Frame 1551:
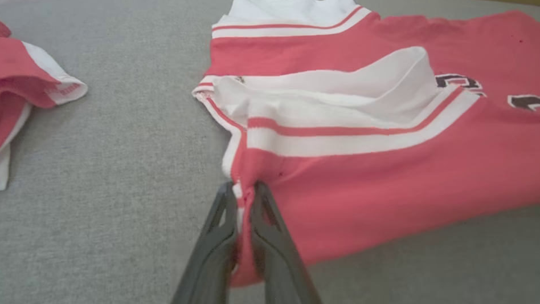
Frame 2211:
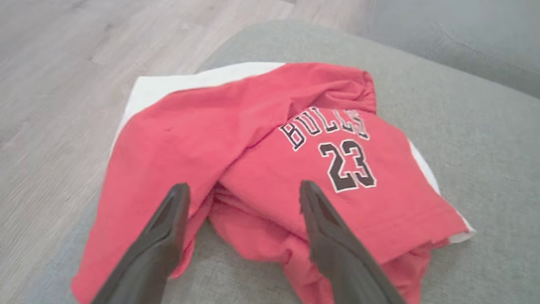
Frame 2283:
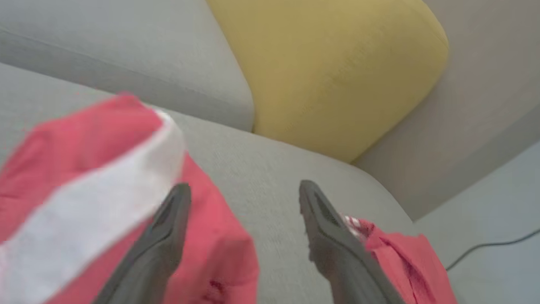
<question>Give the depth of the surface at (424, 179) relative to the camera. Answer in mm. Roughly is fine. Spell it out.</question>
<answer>Six hundred ninety-seven millimetres</answer>
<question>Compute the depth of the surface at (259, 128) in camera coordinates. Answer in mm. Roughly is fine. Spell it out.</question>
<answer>Six hundred seventy-one millimetres</answer>
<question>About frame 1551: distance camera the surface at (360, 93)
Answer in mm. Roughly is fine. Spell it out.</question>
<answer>Two hundred four millimetres</answer>
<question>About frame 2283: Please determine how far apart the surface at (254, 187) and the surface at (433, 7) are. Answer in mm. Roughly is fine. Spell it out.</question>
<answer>Seven hundred thirty-two millimetres</answer>
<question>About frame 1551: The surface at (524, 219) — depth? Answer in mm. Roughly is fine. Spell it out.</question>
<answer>One hundred eighty-three millimetres</answer>
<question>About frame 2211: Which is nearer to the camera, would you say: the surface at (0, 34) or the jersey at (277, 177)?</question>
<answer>The jersey at (277, 177)</answer>
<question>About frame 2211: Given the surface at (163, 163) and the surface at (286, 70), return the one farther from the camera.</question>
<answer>The surface at (286, 70)</answer>
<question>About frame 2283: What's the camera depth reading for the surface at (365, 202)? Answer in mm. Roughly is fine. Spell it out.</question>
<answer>Five hundred forty millimetres</answer>
